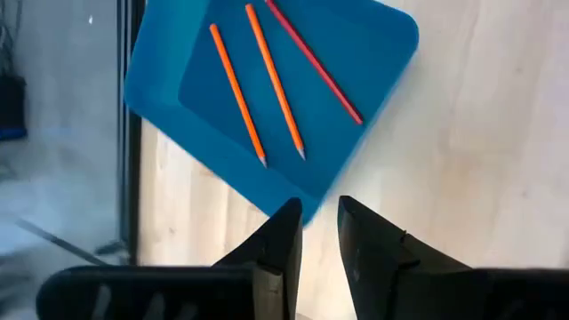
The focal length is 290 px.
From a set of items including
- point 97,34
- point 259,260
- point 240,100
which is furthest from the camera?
point 97,34

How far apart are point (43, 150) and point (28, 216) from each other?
688 mm

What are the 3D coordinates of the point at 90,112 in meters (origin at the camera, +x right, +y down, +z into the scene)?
(-1.307, -0.332, 1.894)

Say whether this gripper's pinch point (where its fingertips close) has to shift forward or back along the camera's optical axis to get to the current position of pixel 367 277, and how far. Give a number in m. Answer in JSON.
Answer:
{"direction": "back", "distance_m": 0.043}

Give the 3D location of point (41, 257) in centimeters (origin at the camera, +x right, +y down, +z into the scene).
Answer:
(-209.8, 81.1, 243.1)

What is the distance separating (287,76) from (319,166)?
10.1cm

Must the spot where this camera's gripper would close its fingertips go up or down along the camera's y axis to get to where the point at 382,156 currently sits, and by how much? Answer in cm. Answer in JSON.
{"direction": "up", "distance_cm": 2.4}

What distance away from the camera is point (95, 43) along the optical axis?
5.827 feet

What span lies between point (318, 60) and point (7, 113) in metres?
2.840

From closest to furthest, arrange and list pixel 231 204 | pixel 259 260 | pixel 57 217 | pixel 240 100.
pixel 259 260 < pixel 240 100 < pixel 231 204 < pixel 57 217

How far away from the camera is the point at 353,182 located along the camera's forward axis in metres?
0.287

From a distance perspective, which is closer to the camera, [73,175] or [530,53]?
[530,53]

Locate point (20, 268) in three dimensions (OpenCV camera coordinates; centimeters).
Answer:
(-244.4, 97.8, 262.0)

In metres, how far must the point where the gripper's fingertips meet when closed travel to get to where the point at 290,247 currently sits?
0.042

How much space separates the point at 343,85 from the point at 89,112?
84.19 inches

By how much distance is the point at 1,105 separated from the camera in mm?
2109

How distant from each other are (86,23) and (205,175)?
2.034 metres

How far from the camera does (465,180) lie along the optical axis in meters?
0.243

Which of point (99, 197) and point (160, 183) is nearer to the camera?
point (160, 183)

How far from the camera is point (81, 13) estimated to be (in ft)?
5.899

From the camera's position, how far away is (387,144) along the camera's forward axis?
26.8cm

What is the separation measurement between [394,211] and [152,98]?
298 millimetres

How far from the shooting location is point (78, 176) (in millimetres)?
2048

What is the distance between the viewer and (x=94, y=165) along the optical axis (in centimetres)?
194.6

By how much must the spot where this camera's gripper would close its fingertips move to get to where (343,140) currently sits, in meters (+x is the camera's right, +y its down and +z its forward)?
(0.046, -0.040, 0.176)

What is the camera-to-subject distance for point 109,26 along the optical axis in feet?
5.567

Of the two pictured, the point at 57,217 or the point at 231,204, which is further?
the point at 57,217
